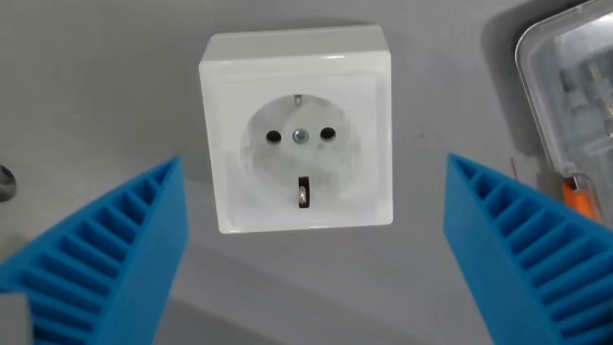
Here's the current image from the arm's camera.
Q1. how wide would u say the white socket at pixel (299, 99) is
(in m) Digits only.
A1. 0.059

